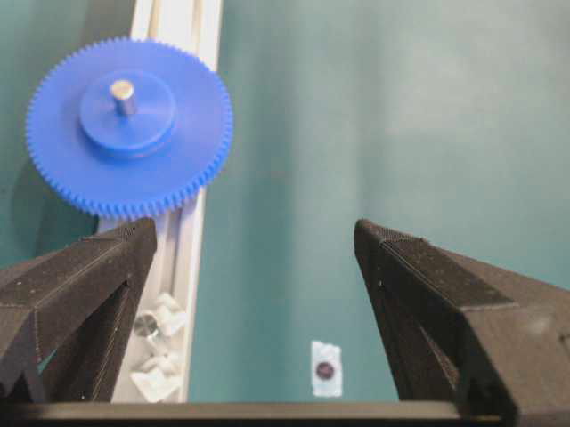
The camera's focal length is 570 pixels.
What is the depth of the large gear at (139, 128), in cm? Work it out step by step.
Physical size ≈ 12.0 cm
Edges: (27, 128), (232, 128)
Size in the image = 232 - 27 = 205 px
Distance = focal length · physical size / size in the image = 570 · 12.0 / 205 = 33.4 cm
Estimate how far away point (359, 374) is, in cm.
33.1
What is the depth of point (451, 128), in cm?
42.7
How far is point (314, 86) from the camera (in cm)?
43.5
